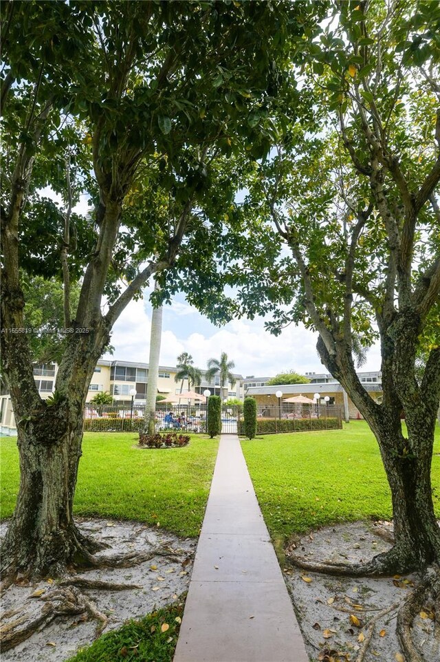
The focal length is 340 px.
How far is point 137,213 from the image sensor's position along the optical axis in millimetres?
6285

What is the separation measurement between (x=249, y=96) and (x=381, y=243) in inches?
179

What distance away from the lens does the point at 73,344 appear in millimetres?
4051

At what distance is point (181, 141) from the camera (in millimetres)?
3373

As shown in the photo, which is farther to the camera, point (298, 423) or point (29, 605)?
point (298, 423)

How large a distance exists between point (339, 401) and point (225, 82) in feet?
127

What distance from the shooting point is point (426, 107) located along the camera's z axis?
5496mm

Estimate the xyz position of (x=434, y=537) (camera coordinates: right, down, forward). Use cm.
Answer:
(236, 228, 373)

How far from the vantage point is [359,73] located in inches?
112

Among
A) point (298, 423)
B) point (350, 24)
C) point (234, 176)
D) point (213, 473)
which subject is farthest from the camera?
point (298, 423)

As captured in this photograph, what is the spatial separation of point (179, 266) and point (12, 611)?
5431mm

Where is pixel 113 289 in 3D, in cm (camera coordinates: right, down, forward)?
(-223, -87, 709)

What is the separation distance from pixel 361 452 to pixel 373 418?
10.4 metres

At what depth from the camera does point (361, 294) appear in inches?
236

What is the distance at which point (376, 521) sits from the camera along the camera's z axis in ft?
18.9

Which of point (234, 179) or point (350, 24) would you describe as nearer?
point (350, 24)

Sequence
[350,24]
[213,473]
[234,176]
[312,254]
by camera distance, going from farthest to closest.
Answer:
[213,473] → [234,176] → [312,254] → [350,24]

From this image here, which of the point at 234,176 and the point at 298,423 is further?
the point at 298,423

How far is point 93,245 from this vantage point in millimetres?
6129

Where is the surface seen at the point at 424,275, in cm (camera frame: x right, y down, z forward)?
(236, -64, 390)

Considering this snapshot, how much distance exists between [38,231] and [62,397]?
296 cm

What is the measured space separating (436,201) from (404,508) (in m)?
3.98

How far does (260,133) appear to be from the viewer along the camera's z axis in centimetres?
274
